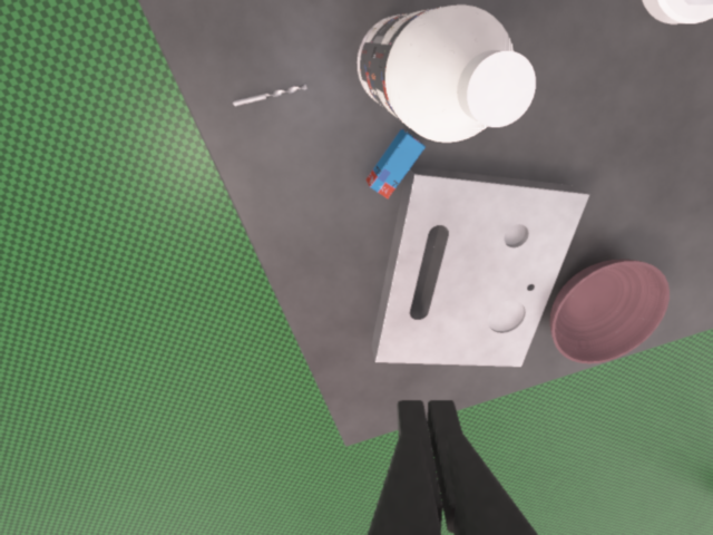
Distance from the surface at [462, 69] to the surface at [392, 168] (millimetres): 181
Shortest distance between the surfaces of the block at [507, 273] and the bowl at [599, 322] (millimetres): 9
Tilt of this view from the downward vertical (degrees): 29
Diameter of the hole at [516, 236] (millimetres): 24
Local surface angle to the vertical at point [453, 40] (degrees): 28
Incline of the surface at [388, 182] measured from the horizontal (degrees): 0
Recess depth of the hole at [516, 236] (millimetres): 7
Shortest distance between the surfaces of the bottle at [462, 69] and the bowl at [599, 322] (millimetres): 236
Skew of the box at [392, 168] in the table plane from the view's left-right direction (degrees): 55
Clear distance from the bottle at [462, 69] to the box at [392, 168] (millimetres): 17
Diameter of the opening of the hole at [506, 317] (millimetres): 41
